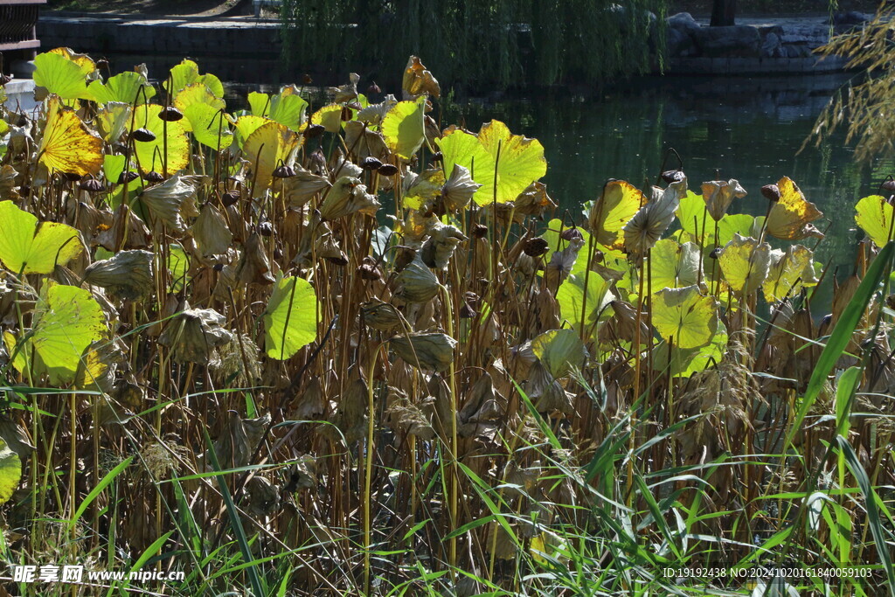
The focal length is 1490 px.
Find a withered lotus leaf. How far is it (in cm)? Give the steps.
Pixel: (123, 274)
Edge pixels: (84, 274), (151, 274)
Apparent span = 151 − 84 = 67 px
Physical span ≈ 21.7 cm
Depth = focal length × physical span ÷ apparent span = 1490 × 21.7 ÷ 67 = 482.6 cm
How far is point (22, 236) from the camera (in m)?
4.813
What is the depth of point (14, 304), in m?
4.837
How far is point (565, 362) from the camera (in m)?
4.857
